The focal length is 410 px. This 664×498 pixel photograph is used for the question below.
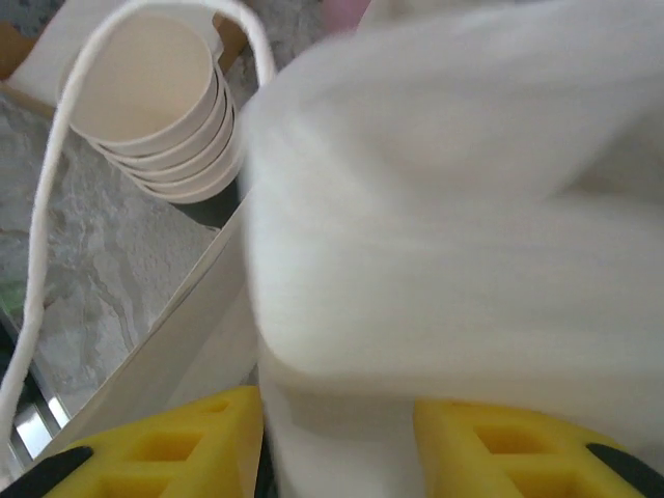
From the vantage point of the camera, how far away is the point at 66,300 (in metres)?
0.372

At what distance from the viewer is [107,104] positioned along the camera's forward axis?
0.253 meters

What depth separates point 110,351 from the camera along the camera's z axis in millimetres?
353

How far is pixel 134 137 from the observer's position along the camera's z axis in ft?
0.918

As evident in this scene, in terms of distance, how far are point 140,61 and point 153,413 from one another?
9.23 inches

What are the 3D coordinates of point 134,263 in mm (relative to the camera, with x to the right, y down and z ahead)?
(-187, 13, 378)

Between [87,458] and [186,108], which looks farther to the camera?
[186,108]

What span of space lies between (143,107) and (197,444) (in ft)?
0.903

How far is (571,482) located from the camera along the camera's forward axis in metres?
0.058

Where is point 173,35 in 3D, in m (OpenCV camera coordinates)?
(-0.096, -0.128, 0.241)

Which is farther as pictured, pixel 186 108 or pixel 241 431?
pixel 186 108

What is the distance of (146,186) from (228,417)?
23.3cm

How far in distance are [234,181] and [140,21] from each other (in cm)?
11.3

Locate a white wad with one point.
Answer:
[446,187]

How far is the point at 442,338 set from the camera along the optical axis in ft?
0.263

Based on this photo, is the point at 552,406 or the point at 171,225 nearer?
the point at 552,406

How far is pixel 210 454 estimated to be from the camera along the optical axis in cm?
6.2

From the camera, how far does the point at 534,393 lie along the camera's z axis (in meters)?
0.077
